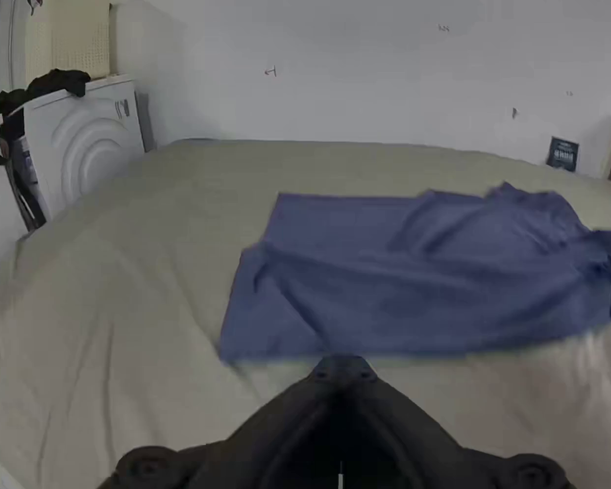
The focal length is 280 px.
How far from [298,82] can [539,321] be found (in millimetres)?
1036

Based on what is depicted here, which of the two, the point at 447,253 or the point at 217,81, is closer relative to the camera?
the point at 447,253

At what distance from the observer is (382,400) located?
7.5 cm

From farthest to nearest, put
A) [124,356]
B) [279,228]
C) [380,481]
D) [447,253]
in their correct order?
[279,228], [447,253], [124,356], [380,481]

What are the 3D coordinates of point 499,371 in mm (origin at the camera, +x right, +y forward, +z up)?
(176, 198, -121)

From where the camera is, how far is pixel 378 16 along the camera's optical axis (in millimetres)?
737

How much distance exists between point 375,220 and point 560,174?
2.801 ft

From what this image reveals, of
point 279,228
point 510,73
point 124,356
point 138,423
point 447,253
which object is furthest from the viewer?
point 510,73

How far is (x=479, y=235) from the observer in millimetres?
372

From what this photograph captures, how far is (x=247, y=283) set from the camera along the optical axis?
1.059 ft

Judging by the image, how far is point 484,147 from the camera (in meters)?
0.90

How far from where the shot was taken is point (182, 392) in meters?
0.21

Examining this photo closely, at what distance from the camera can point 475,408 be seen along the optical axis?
17.5 cm

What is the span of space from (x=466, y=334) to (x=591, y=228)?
1.631ft

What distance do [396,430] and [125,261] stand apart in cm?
43.6

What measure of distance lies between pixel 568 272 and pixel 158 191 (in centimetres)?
80.4

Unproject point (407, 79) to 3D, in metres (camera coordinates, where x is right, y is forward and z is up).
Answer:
(0.349, 0.842, 0.603)

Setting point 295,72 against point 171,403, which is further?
point 295,72

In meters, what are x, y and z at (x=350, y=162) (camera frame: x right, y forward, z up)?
(0.114, 0.707, 0.218)

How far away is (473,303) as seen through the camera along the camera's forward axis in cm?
26.9

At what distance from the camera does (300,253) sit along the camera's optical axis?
367 mm

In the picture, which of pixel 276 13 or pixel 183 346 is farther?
pixel 276 13

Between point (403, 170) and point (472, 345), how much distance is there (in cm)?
51.8
